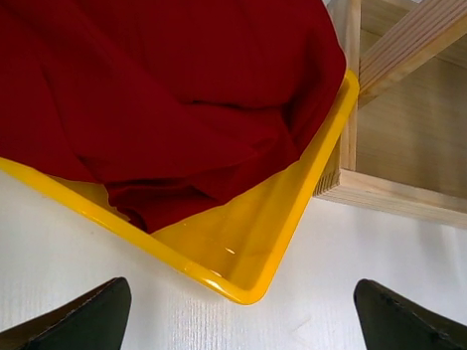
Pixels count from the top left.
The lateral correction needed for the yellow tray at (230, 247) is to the left.
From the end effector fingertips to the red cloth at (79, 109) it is 0.17 m.
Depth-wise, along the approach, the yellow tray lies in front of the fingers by 0.14 m.
